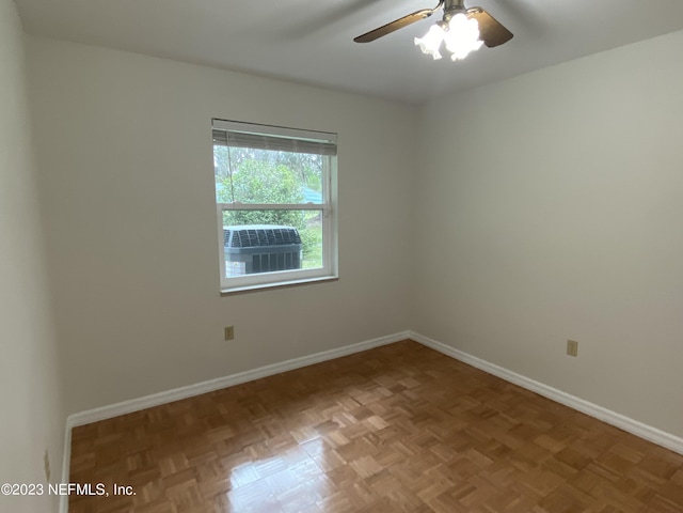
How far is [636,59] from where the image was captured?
7.03ft

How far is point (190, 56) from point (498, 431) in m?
2.91

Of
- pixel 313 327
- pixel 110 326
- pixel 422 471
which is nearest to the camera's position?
pixel 422 471

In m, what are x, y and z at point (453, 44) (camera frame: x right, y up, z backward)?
(0.41, 0.78, -1.42)

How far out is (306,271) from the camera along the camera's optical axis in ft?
10.6

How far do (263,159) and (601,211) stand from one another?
229 centimetres

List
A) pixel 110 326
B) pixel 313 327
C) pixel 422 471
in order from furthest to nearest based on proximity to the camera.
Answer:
pixel 313 327 → pixel 110 326 → pixel 422 471

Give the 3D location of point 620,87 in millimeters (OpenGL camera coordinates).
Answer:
(1604, 972, -2221)

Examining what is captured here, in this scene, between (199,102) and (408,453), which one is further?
(199,102)

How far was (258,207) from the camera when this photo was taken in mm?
2896

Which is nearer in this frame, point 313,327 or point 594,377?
point 594,377

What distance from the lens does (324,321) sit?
3.27m

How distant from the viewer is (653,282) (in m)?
2.17

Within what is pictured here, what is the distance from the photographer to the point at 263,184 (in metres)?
2.93

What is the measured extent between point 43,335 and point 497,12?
252 cm

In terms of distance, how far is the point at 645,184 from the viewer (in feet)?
7.11

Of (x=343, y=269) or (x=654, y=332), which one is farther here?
(x=343, y=269)

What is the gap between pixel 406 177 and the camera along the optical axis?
357 cm

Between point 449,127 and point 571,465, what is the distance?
2.51m

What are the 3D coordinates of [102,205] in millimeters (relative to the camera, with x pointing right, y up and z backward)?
(-1415, 301, -2293)

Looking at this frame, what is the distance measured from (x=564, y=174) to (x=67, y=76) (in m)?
3.02

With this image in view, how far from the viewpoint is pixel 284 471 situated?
1.97 m

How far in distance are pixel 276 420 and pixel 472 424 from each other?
1210mm
